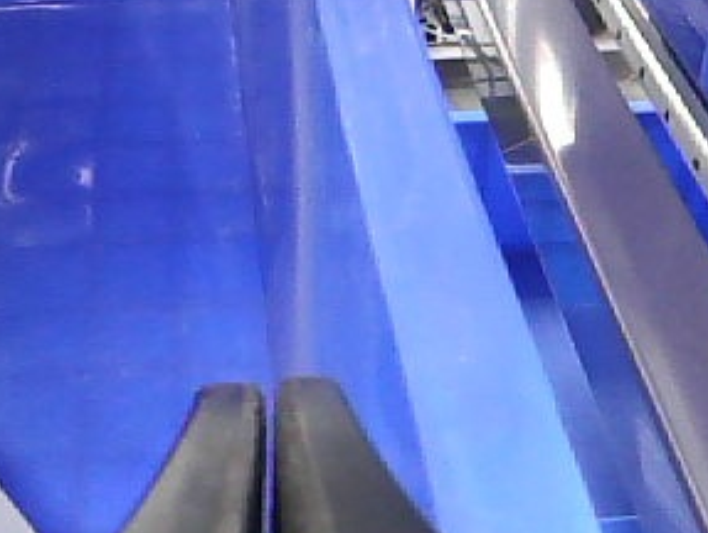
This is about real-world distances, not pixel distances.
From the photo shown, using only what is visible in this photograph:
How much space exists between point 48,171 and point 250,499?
0.384 metres

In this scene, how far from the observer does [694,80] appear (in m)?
0.529

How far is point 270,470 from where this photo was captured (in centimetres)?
10.3

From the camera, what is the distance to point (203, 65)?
515 millimetres

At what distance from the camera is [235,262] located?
1.374ft

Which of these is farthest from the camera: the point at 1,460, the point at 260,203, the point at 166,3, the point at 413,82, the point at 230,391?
the point at 166,3

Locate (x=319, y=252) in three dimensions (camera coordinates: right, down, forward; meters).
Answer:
(-0.007, -0.003, 0.239)

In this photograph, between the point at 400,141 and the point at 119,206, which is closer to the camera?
the point at 400,141

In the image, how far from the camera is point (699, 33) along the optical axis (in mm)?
526

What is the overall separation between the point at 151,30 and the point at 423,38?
0.348 metres

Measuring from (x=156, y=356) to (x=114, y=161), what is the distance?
110 millimetres

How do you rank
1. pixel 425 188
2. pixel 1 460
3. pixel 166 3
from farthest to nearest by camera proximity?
pixel 166 3, pixel 1 460, pixel 425 188

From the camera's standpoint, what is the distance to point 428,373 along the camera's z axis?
0.494ft

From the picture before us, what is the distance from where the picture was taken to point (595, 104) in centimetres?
44.5

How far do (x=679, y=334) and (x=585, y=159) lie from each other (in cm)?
8.5

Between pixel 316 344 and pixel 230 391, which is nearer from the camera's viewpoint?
pixel 230 391

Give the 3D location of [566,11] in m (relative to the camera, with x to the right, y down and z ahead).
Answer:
(0.085, -0.102, 0.491)

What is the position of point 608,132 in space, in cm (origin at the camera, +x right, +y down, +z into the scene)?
(8.8, -4.7, 43.3)

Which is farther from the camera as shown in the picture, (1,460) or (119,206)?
(119,206)

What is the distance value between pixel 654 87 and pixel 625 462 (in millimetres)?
254

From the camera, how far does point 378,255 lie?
16.8 cm

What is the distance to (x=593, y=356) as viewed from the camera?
38.3cm

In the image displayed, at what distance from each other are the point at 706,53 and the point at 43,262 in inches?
10.93
